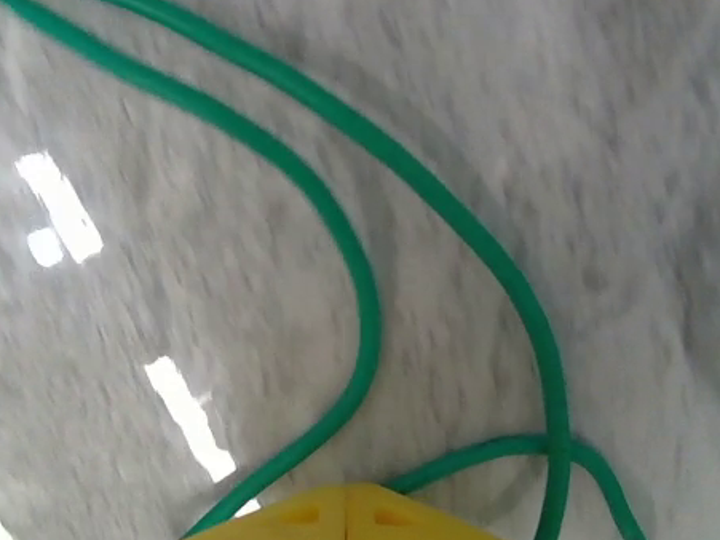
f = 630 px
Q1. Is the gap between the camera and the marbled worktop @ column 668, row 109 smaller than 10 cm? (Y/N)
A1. Y.

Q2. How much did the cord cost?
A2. Can't tell from the photo.

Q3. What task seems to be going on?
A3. Probably handling or picking up a cord.

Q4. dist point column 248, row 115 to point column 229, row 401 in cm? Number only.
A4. 4.1

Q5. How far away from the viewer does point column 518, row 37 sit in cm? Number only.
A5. 7.5

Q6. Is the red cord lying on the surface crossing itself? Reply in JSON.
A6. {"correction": "the cord is green, not red", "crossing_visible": true}

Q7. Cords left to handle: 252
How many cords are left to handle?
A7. 252 cords

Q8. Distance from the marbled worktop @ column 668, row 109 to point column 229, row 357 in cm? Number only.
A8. 6.6

